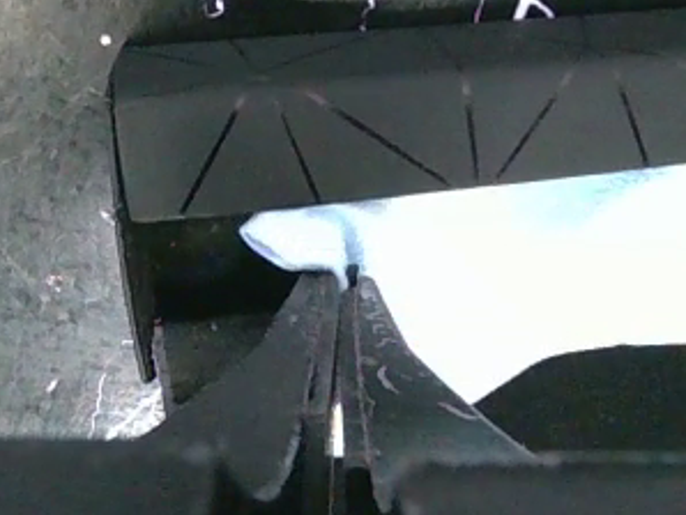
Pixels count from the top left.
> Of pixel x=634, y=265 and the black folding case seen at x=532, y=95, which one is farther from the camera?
Pixel x=634, y=265
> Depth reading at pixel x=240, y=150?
Approximately 13.7 centimetres
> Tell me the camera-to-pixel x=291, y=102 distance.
Approximately 13.6 centimetres
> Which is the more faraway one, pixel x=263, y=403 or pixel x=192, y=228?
Pixel x=192, y=228
